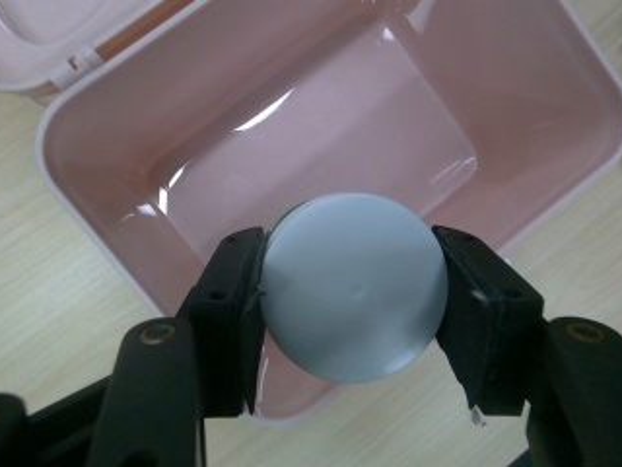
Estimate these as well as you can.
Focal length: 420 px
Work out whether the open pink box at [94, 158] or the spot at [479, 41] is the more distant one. the spot at [479, 41]
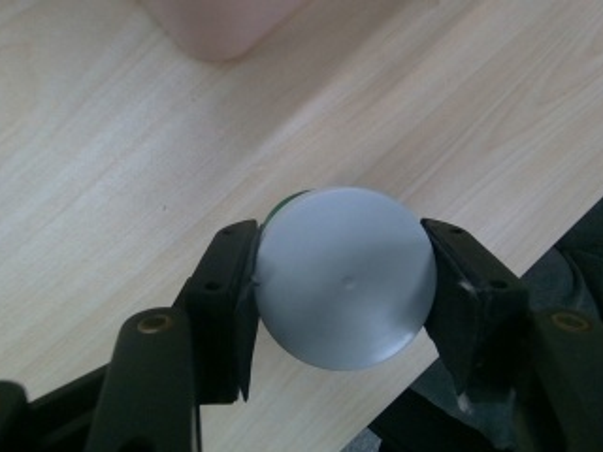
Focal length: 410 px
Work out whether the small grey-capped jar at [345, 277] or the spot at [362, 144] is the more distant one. the spot at [362, 144]
